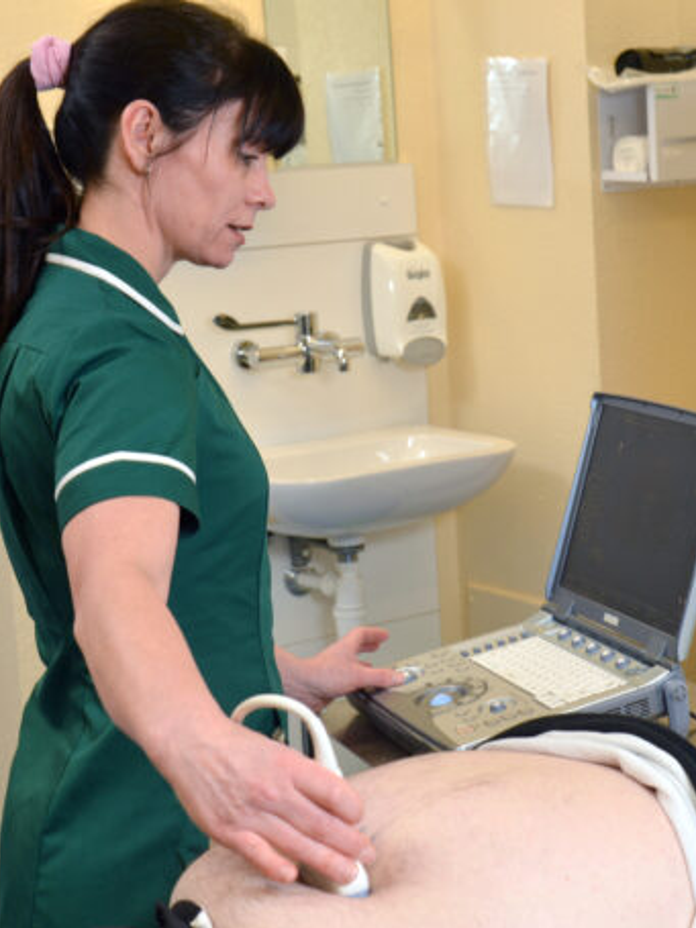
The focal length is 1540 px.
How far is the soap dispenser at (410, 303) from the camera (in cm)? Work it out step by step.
Edges: (403, 240), (407, 366)
Physical size ≈ 27.3 cm
Apparent size = √((407 − 403)² + (366 − 240)²) = 126 px
Depth = focal length × physical size ÷ apparent size = 1540 × 27.3 ÷ 126 = 333.7 cm
